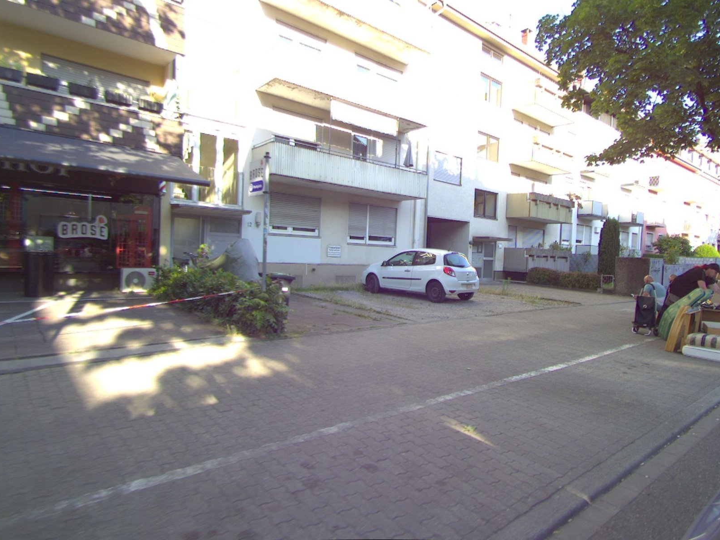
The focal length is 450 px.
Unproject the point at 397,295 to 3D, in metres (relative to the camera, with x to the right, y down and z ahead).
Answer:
(1.18, 0.75, 13.72)

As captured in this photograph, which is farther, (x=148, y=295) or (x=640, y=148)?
(x=148, y=295)

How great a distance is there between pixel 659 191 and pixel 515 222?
21.9 meters

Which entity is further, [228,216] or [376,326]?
[228,216]

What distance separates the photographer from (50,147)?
29.2ft

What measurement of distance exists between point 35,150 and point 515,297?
1279 cm

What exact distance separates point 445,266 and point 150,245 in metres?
8.19

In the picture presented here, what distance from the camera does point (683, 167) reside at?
40662 millimetres

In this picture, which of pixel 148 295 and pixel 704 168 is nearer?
pixel 148 295

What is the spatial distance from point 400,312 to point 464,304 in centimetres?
286

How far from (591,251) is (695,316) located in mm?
18865

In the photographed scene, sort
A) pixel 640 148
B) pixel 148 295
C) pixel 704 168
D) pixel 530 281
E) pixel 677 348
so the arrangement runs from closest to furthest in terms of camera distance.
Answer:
pixel 677 348, pixel 640 148, pixel 148 295, pixel 530 281, pixel 704 168

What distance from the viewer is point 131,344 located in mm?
6271

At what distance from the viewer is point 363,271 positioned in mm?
14897

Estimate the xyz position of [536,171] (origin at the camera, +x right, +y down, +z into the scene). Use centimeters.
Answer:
(1003, -540, 2493)

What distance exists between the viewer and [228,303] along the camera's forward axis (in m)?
7.70

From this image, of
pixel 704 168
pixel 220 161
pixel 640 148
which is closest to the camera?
pixel 640 148

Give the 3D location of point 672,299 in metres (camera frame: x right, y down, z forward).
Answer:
(6.39, 0.58, 8.88)

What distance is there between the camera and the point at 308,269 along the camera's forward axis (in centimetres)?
1584

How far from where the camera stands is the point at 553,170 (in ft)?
83.6

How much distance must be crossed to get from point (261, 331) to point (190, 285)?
2.78 metres

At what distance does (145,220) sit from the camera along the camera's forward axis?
12232 mm

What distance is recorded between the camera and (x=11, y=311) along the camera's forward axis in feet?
27.3
